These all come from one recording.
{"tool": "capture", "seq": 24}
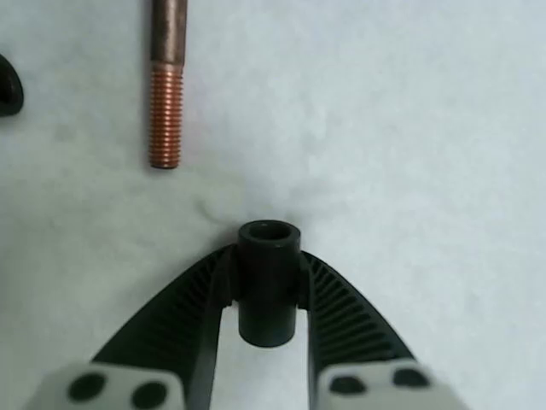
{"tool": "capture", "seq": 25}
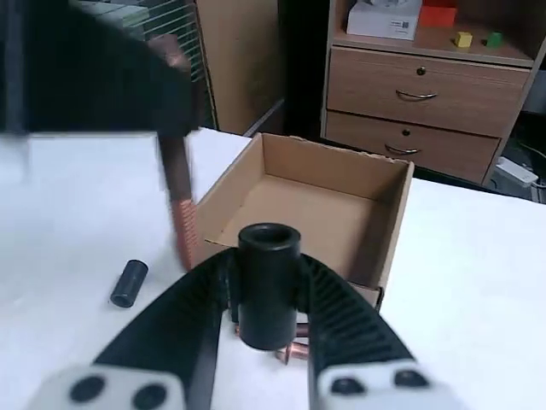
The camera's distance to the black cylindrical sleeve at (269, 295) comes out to 12 centimetres.
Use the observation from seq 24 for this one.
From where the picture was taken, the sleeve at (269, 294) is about 12 centimetres away.
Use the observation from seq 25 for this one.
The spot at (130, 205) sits 39 centimetres from the camera.
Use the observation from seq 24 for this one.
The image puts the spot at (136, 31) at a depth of 12 centimetres.
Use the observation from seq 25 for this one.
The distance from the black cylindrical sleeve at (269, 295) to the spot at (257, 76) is 150 centimetres.
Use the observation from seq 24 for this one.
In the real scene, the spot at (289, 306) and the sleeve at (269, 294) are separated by 1 centimetre, point to point.
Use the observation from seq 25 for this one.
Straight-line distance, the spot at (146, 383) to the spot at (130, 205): 35 centimetres.
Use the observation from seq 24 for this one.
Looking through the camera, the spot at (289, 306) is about 12 centimetres away.
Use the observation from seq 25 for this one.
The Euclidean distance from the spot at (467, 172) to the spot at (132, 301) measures 128 centimetres.
